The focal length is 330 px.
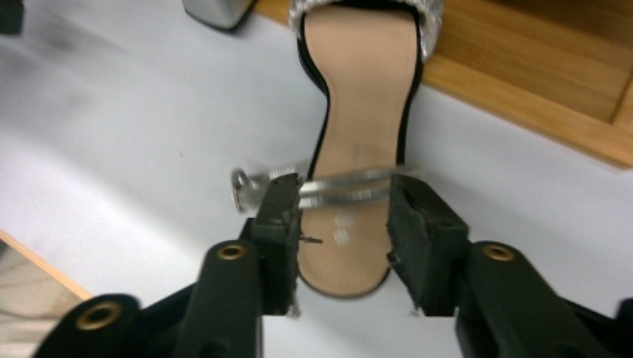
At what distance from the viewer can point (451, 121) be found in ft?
0.73

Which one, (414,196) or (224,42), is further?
(224,42)

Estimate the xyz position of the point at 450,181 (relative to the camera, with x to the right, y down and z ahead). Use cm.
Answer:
(8.9, 0.2, 21.5)

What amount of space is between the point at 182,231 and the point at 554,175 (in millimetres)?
253

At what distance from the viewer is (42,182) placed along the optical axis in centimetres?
25.5

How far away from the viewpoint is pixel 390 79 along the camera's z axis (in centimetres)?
19.8

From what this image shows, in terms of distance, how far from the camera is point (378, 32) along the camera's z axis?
0.20m

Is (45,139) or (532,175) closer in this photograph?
(532,175)

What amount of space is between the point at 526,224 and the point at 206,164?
22.0cm

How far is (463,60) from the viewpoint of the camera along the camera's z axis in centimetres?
22.5

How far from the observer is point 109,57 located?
275 millimetres

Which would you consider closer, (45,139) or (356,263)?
(356,263)

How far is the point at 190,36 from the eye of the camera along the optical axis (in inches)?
10.57

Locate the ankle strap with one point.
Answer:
[339, 185]

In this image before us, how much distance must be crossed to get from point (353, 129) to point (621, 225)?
0.570 feet

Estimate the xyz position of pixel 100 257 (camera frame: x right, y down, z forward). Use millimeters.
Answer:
(-157, 58, 235)

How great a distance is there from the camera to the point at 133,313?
0.186ft

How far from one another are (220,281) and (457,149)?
0.649 feet
